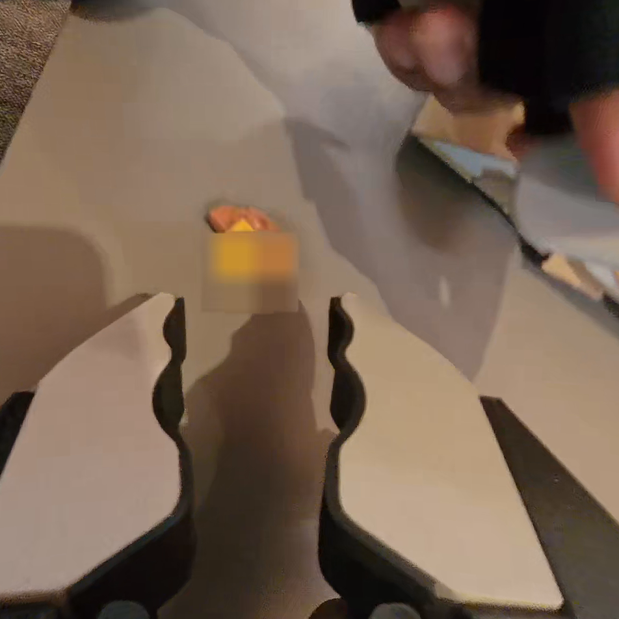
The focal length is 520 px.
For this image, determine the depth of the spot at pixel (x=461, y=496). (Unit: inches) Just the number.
3.0

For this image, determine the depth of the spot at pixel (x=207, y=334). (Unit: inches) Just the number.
6.3

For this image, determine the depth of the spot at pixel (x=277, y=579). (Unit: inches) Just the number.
5.8

